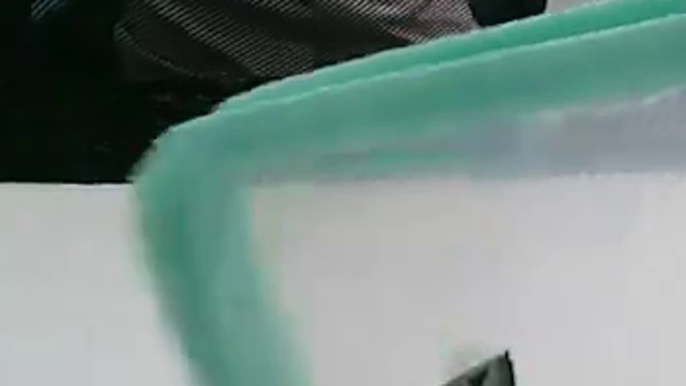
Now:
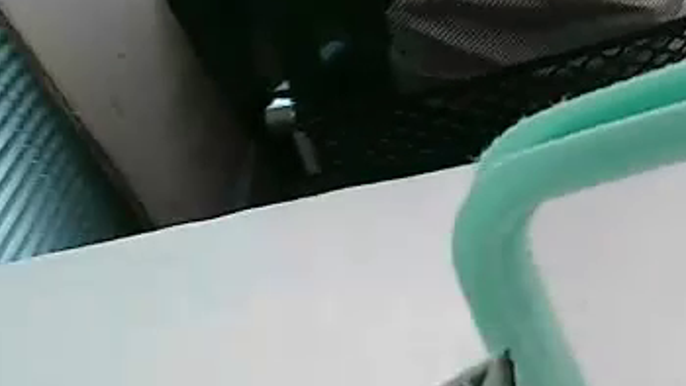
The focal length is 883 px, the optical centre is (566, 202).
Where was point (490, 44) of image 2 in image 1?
[245, 44]
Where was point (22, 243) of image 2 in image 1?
out of view
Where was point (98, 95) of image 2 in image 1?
out of view
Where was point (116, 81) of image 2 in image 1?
out of view
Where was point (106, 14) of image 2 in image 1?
out of view
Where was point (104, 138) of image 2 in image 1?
out of view
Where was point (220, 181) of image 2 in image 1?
out of view
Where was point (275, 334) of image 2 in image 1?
out of view
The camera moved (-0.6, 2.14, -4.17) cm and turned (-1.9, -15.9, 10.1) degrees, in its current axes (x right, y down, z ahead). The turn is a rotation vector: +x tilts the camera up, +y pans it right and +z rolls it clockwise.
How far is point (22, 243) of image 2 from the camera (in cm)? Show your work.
Match in image 1: out of view, so can't triangulate
Depth by eye ≈ 93.0 cm
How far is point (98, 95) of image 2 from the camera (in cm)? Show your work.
Match in image 1: out of view, so can't triangulate
Depth by eye ≈ 105.6 cm
